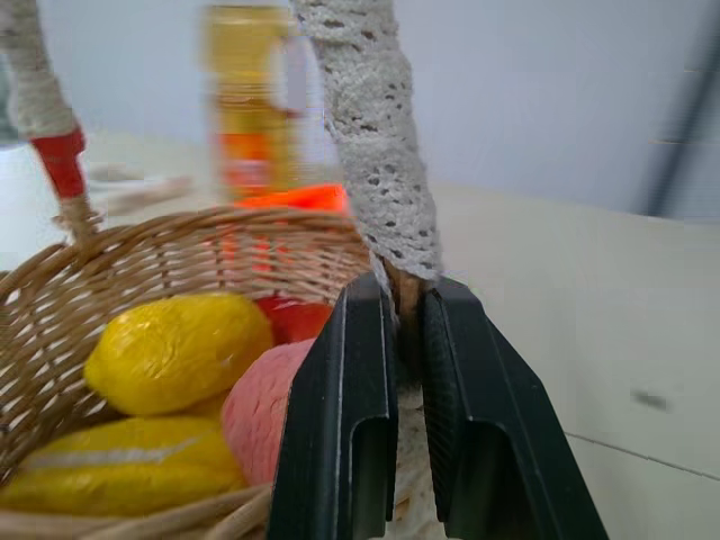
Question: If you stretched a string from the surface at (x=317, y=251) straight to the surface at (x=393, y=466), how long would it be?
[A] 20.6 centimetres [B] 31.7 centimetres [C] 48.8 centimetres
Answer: [A] 20.6 centimetres

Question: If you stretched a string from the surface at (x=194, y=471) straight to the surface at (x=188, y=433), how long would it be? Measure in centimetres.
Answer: 1.5 centimetres

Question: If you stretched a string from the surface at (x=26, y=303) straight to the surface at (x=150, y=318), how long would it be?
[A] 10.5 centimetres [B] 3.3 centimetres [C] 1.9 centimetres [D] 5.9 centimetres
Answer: [D] 5.9 centimetres

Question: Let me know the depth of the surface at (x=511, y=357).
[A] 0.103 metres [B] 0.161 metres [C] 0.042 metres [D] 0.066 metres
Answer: [D] 0.066 metres

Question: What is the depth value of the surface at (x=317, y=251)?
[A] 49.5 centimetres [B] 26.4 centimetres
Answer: [B] 26.4 centimetres

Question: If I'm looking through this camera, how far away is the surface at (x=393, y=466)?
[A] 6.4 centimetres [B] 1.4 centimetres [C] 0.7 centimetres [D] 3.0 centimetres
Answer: [A] 6.4 centimetres

